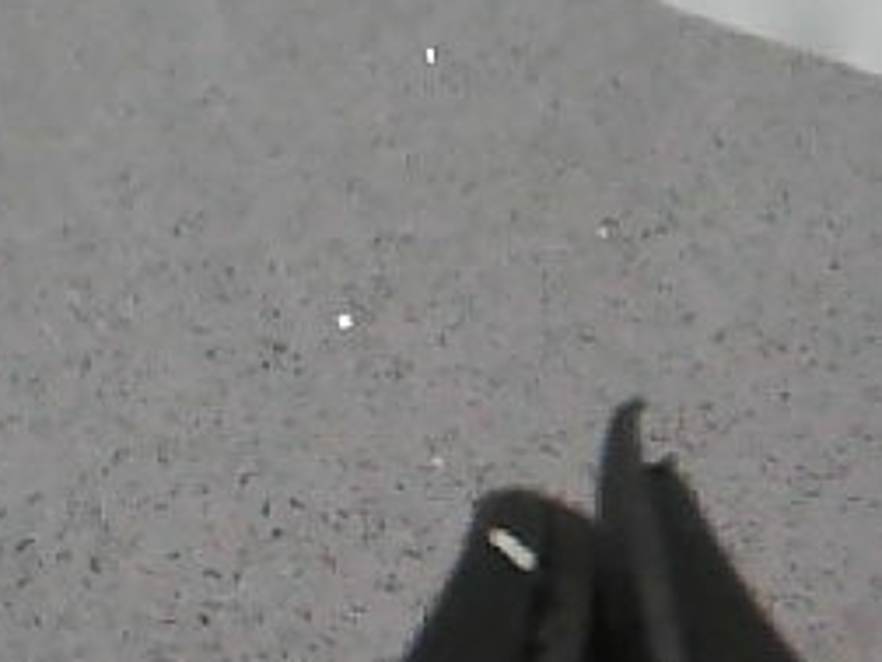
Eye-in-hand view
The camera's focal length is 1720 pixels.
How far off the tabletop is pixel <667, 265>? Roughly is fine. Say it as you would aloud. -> Zero centimetres
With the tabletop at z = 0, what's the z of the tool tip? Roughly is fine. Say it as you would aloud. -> Twenty-eight centimetres
